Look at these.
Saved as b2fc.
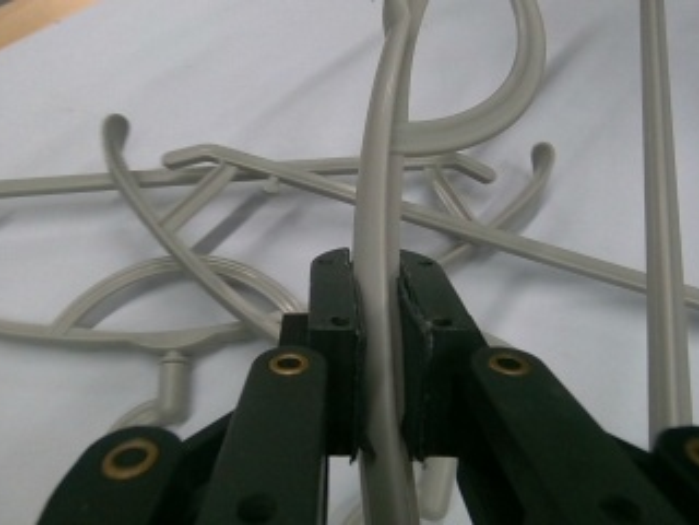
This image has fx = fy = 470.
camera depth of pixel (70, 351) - 0.218 metres
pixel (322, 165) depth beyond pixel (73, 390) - 0.061 metres
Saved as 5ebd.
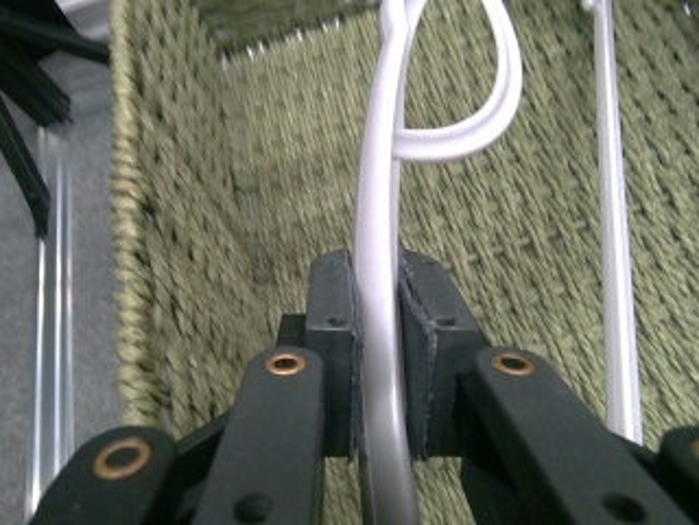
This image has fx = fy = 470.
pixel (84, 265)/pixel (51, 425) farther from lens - pixel (84, 265)
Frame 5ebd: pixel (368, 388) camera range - 0.086 metres
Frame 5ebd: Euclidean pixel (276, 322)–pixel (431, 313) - 0.140 metres
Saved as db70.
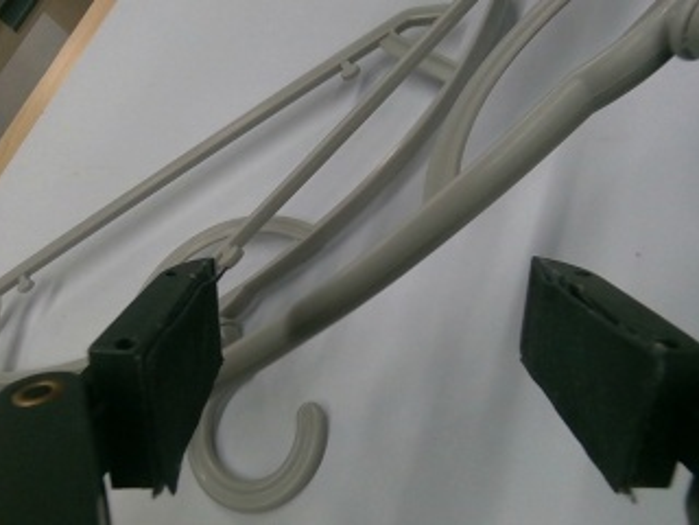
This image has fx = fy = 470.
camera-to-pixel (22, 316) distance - 0.287 metres
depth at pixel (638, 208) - 0.180 metres
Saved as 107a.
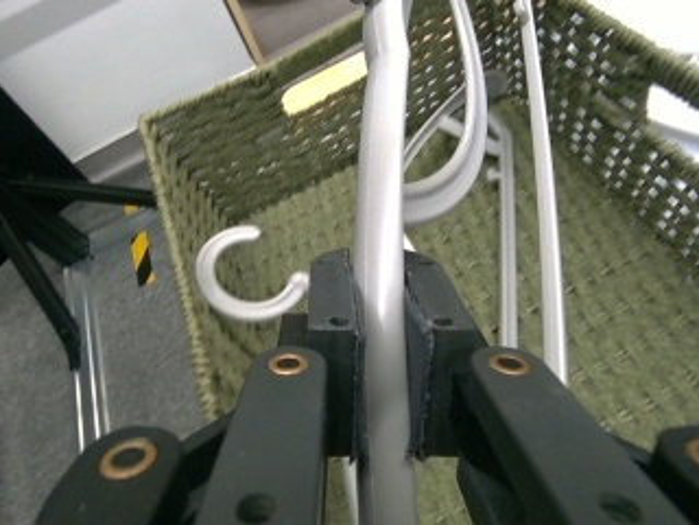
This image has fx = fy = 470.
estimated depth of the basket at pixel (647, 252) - 0.291 metres
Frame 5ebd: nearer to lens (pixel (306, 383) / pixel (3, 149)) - pixel (306, 383)
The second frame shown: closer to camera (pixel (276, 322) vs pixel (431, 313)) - pixel (431, 313)
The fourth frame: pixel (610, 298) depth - 0.283 metres
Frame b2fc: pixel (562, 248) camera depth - 0.253 metres
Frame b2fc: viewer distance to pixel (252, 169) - 0.246 metres
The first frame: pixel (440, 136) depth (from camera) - 0.115 metres
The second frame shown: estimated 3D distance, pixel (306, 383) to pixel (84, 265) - 1.031 metres
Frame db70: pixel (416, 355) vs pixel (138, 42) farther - pixel (138, 42)
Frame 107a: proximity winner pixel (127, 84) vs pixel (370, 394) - pixel (370, 394)
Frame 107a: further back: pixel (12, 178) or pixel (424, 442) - pixel (12, 178)
